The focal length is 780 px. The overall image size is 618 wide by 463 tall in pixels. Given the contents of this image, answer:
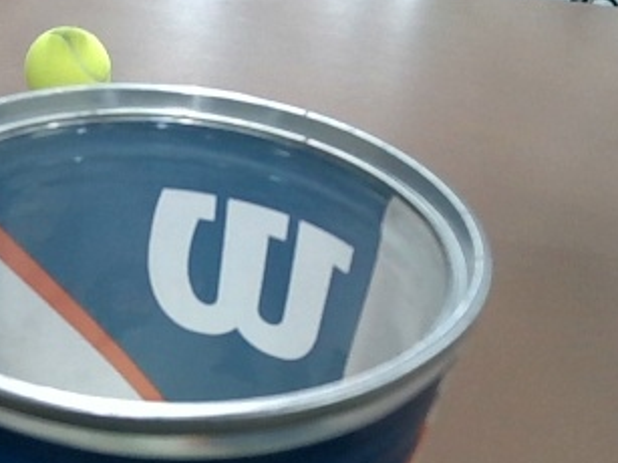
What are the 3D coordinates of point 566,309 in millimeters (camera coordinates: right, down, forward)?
(148, 46, 483)

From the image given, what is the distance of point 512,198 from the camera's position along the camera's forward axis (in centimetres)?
60.4

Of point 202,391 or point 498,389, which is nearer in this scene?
point 202,391

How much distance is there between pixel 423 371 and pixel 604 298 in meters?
0.443

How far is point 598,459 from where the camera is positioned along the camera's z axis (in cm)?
37.4

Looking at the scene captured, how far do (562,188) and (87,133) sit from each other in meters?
0.553

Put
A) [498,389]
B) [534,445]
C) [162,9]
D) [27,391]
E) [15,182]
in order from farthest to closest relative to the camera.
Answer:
[162,9] → [498,389] → [534,445] → [15,182] → [27,391]

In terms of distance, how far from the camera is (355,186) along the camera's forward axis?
0.129 meters

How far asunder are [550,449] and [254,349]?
0.899 ft

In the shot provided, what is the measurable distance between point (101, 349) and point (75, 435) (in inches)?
2.54

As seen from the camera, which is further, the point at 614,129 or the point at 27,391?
the point at 614,129

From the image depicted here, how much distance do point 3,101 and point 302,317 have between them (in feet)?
0.202

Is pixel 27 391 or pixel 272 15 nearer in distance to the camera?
pixel 27 391

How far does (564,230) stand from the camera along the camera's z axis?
0.572m

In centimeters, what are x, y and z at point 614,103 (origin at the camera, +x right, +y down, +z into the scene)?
(29.7, -12.4, 83.8)

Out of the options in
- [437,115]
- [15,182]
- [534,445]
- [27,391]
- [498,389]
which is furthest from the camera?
[437,115]

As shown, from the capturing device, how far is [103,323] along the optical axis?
0.138 metres

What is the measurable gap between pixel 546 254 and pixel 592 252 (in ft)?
0.118

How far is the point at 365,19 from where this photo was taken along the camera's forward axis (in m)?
0.984

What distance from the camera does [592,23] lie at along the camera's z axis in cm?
113.5

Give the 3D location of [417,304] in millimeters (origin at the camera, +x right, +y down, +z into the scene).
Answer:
(15, 11, 118)

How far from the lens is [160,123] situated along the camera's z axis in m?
0.133

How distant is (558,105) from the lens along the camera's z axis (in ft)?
2.643
